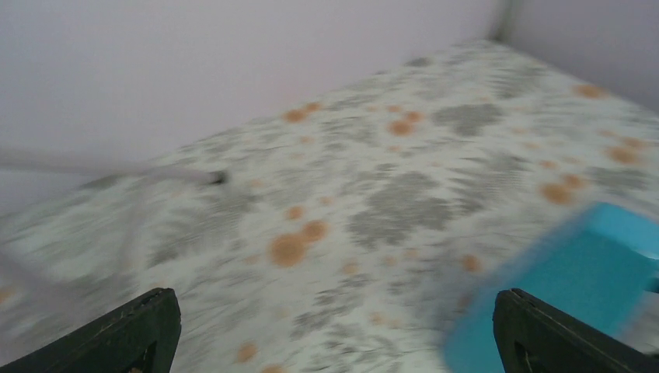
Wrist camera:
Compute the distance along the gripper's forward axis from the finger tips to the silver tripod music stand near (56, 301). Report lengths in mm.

Approx. 203 mm

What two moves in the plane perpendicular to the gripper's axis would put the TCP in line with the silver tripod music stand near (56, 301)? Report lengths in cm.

30.8 cm left; 19.9 cm down

